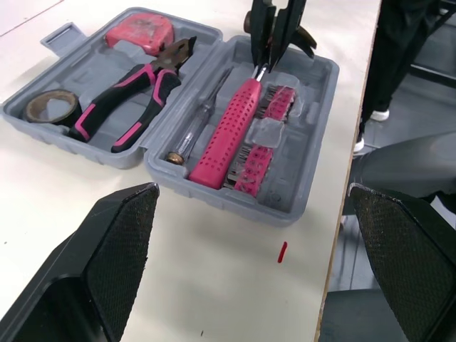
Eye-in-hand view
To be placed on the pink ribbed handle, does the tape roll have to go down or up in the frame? down
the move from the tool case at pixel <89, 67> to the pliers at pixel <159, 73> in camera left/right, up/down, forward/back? right 7.1 cm, down 1.0 cm, back 1.0 cm
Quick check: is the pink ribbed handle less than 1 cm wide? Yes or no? no
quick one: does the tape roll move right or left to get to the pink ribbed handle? right
